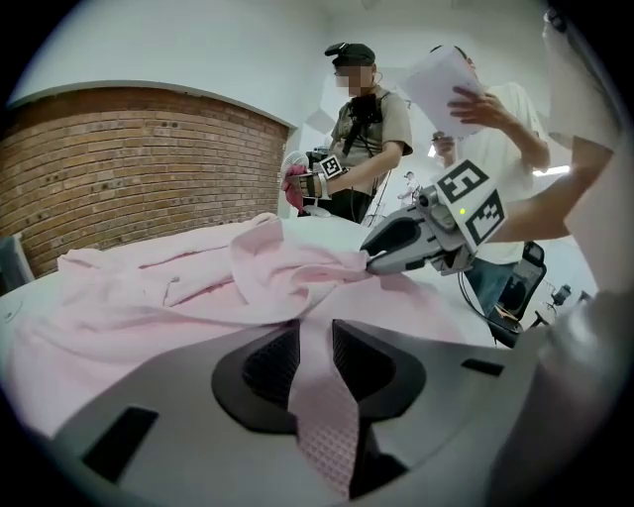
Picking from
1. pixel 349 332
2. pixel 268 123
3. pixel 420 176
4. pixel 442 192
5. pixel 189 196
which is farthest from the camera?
pixel 420 176

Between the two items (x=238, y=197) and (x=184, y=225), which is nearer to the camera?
(x=184, y=225)

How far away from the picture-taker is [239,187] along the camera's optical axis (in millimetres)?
1245

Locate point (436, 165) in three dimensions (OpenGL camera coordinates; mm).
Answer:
(3864, 2673, -3766)

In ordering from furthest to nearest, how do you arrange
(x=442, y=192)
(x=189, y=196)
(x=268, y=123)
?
(x=268, y=123) > (x=189, y=196) > (x=442, y=192)

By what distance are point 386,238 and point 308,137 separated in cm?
172.8

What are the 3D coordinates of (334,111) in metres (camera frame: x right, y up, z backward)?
(0.186, 1.562, -1.355)

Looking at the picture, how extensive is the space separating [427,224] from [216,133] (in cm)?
145.6

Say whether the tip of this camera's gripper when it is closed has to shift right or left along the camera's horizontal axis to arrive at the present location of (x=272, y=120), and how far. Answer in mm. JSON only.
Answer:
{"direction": "left", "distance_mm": 463}

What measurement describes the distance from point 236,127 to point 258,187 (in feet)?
2.00

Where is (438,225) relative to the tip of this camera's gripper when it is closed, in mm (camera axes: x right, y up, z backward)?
(140, 81, -44)

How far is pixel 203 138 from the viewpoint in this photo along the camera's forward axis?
2.643 feet

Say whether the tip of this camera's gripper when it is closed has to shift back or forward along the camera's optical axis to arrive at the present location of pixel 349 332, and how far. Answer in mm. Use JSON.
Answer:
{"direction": "back", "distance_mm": 28}

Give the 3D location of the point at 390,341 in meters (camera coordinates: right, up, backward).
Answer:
(0.037, -0.048, -0.064)

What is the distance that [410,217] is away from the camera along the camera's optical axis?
196 mm

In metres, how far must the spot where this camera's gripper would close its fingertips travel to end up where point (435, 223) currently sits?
0.17

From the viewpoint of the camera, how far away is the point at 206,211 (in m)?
1.07

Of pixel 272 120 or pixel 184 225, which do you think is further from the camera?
pixel 272 120

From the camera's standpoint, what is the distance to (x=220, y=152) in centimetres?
96.4

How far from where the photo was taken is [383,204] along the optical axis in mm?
4262

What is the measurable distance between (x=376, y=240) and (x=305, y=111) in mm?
1674

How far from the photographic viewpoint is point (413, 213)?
0.20 m

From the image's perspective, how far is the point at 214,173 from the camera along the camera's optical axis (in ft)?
3.30

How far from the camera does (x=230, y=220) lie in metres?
1.29

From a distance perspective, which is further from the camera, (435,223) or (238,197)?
(238,197)

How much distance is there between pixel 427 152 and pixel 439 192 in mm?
5919

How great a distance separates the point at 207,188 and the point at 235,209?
332mm
